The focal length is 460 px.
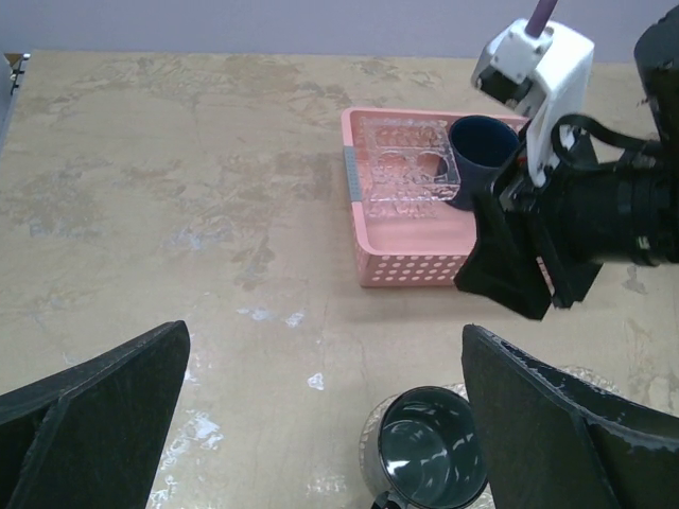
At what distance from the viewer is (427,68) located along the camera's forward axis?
75.0 centimetres

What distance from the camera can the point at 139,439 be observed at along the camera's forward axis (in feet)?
0.366

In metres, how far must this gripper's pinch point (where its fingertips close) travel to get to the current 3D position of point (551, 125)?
0.166

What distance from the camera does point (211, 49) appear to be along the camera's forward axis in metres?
0.698

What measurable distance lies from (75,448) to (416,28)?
771 millimetres

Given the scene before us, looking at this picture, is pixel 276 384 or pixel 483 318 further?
pixel 483 318

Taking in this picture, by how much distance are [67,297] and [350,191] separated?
307mm

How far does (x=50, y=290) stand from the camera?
465mm

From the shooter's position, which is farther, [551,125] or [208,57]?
[208,57]

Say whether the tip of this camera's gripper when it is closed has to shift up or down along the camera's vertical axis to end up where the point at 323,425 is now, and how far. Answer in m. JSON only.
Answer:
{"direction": "down", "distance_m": 0.136}

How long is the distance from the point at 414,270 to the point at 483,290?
0.528ft

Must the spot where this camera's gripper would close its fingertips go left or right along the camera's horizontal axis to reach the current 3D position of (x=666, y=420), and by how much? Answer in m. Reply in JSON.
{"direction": "right", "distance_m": 0.058}

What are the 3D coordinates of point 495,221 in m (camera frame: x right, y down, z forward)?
(0.090, -0.019, 0.260)

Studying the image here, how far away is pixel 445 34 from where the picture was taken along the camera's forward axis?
0.739m

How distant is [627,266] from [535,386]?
590 mm

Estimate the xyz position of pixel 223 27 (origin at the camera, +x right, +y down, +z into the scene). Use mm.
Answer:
(-171, -335, 675)

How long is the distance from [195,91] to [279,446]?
0.490 m

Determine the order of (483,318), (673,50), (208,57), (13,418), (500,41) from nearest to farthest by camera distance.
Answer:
(13,418)
(673,50)
(500,41)
(483,318)
(208,57)

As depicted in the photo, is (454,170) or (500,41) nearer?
(500,41)

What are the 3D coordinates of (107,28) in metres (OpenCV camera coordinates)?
(-0.328, -0.321, 0.649)

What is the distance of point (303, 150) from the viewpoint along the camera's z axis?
61.4 centimetres

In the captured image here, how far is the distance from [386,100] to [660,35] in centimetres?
54.4

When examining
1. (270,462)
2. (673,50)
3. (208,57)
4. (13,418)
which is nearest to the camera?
(13,418)

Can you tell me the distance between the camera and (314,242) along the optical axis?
1.763 feet

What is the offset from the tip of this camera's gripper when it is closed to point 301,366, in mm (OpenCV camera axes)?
(-32, 86, 309)

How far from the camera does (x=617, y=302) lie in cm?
54.7

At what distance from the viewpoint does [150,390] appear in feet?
0.386
